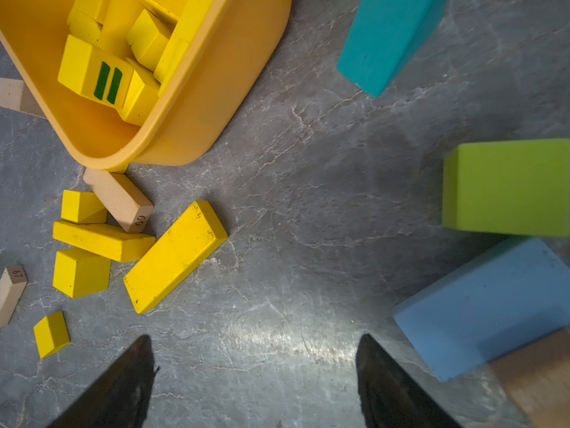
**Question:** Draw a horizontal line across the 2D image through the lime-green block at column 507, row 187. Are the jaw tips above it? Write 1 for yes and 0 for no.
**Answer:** 0

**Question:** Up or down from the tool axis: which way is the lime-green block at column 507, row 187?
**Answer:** Up

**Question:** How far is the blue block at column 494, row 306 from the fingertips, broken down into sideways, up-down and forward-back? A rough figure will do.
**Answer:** 9 centimeters right, 1 centimeter up and 1 centimeter forward

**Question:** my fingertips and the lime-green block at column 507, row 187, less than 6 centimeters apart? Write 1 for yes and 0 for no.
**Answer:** 0

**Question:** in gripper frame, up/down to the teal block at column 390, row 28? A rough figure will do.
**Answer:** 10 centimeters up

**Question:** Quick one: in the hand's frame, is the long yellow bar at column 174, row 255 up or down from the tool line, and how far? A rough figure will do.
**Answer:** 2 centimeters down

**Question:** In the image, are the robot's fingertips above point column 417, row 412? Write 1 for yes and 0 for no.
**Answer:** 1

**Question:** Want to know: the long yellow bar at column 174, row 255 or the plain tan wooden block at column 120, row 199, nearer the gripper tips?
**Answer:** The long yellow bar

